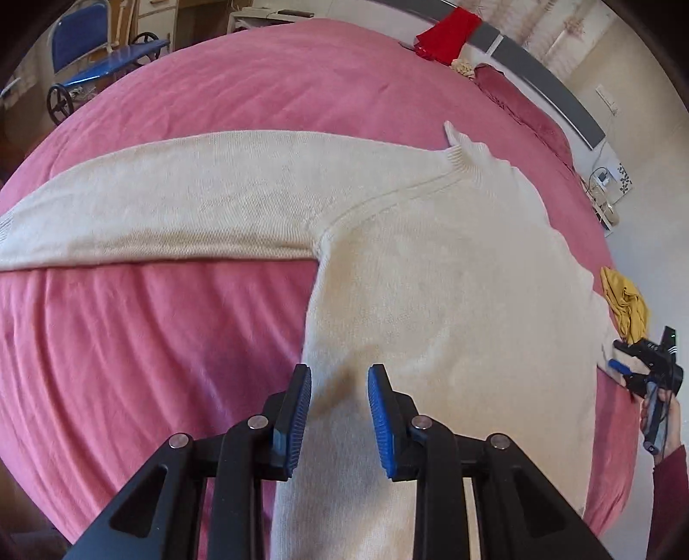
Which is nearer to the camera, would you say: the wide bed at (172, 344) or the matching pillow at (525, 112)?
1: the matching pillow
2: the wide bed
2

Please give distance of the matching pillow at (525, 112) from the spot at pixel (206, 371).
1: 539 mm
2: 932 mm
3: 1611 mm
3

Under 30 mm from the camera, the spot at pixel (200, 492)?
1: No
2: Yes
1

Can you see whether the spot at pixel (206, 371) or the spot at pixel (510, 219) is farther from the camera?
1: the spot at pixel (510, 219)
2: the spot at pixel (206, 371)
1

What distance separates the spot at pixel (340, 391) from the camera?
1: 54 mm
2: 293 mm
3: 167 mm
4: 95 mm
3

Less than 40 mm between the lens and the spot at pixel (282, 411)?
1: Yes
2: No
2

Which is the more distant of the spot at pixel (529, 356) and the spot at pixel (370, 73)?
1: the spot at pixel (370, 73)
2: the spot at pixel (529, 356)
1

